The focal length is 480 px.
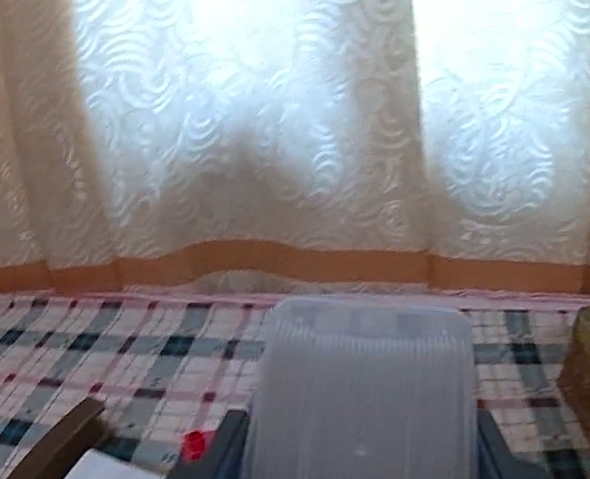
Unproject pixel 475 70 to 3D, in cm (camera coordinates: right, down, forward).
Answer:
(12.6, -12.6, 31.4)

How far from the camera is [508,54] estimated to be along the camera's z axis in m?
0.300

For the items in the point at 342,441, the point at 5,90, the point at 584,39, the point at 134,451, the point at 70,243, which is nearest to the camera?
the point at 342,441

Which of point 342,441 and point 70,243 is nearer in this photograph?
point 342,441

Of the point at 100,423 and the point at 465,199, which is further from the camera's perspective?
the point at 465,199

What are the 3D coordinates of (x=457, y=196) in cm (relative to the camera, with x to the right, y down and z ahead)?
(12.7, -3.6, 36.1)

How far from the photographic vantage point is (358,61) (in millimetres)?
317

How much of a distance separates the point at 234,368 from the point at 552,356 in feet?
0.736

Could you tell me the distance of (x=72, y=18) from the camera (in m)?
0.317

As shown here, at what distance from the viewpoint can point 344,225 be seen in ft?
1.254

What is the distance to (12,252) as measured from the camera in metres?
0.432

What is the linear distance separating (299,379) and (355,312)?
2.4cm

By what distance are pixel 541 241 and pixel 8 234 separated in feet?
1.638

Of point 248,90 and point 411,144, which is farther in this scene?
point 248,90

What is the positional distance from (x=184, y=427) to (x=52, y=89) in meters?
0.284

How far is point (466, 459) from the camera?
0.091 m

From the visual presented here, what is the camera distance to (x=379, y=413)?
0.100m

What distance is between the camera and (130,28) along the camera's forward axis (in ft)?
1.077

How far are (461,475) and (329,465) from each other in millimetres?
29

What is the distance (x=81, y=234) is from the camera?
40.8 centimetres

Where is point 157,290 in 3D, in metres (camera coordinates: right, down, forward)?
(-0.124, 0.043, 0.414)

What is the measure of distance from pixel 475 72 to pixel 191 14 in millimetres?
226

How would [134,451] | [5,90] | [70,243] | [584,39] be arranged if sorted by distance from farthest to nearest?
[70,243] → [5,90] → [584,39] → [134,451]
